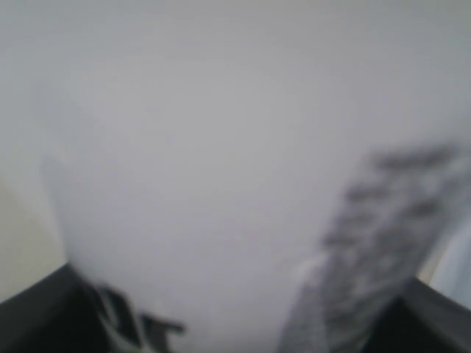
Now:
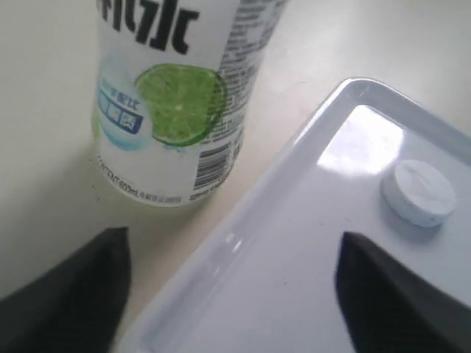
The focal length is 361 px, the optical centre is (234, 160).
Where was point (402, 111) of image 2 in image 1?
out of view
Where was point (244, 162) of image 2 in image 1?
out of view
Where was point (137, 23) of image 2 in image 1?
moved
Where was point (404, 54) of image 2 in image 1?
out of view
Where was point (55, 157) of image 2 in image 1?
out of view
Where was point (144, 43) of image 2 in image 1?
moved
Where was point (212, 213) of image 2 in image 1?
out of view
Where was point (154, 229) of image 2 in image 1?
out of view
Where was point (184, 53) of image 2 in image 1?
out of view
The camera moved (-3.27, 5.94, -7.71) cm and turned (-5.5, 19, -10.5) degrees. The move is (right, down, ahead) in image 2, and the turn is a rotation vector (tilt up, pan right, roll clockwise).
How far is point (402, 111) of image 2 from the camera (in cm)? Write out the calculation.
Match in image 1: out of view, so can't triangulate
Depth by eye ≈ 26.8 cm
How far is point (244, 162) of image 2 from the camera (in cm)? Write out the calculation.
Match in image 1: out of view, so can't triangulate
Depth by eye ≈ 21.2 cm
